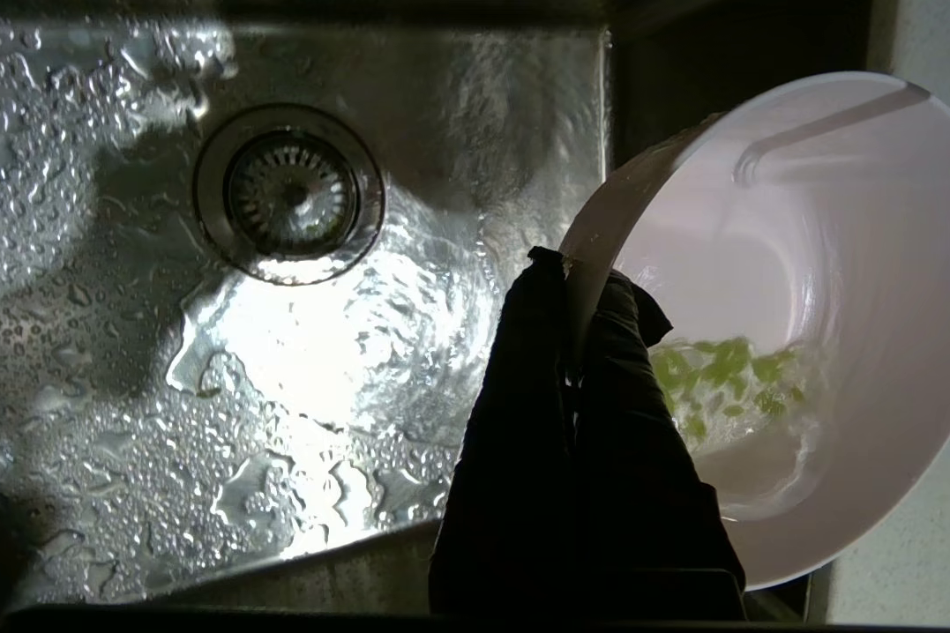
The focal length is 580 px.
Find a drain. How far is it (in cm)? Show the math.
Pixel: (287, 175)
Edges: (195, 194), (382, 194)
Apparent size = 382 − 195 = 187 px
Actual size ≈ 11.5 cm
Distance = focal length × actual size ÷ apparent size = 580 × 11.5 ÷ 187 = 35.7 cm
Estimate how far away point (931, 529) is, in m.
0.392
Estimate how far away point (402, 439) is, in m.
0.441
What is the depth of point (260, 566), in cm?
42.1
